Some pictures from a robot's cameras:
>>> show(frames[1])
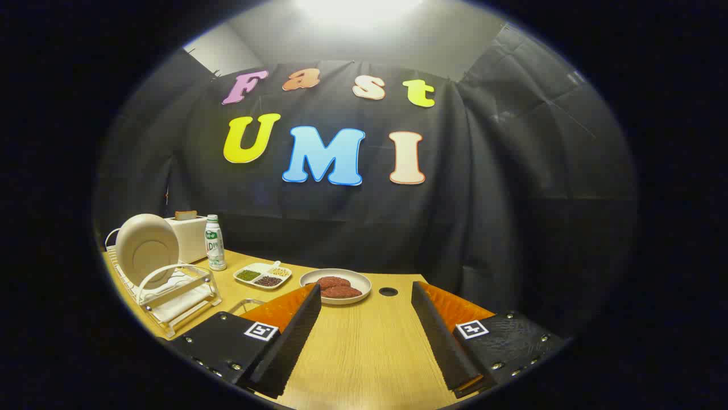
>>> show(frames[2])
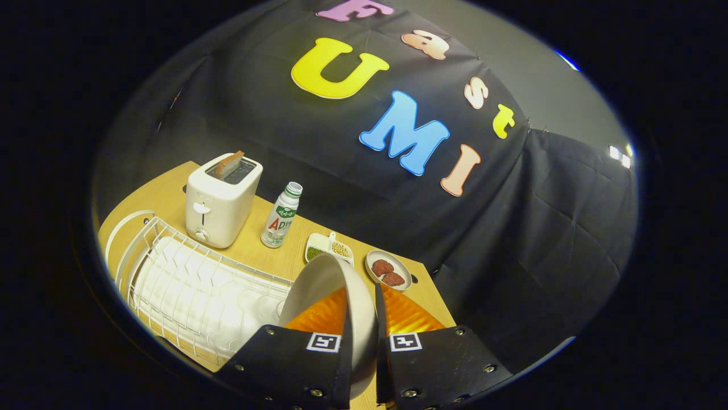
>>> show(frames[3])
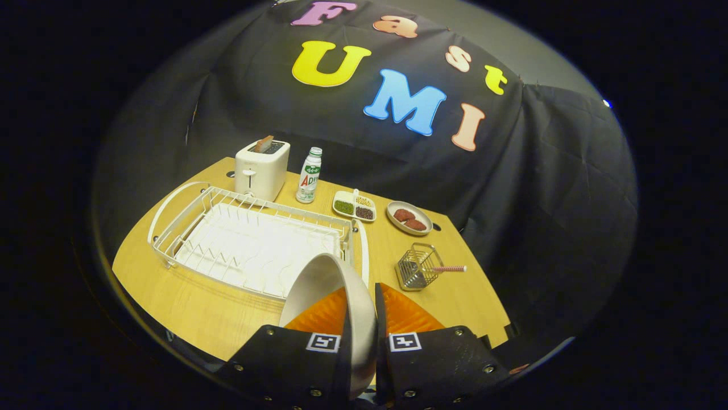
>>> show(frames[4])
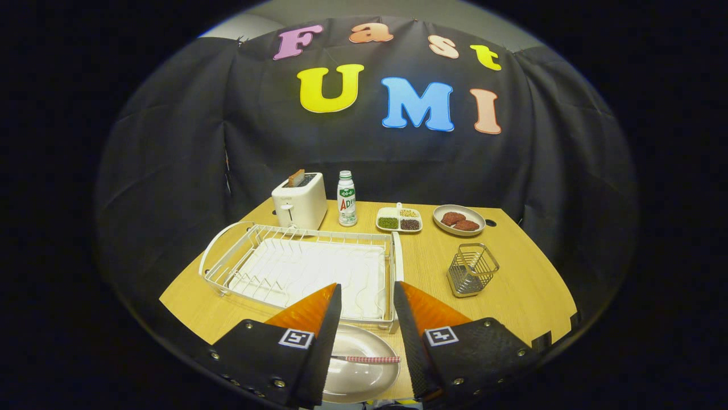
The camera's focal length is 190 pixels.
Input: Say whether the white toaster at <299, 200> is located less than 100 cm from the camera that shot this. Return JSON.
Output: {"estimate": true}
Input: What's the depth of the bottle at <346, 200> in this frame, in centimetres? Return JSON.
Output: {"estimate_cm": 56.0}
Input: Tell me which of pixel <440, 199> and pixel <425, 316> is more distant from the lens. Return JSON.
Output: {"estimate": "pixel <440, 199>"}
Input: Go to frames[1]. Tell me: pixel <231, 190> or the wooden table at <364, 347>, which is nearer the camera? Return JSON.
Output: {"estimate": "wooden table at <364, 347>"}
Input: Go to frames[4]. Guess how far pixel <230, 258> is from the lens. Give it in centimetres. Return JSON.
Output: {"estimate_cm": 41.5}
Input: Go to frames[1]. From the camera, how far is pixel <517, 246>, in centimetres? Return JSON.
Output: {"estimate_cm": 52.7}
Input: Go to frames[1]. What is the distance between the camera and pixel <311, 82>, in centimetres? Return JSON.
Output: {"estimate_cm": 78.9}
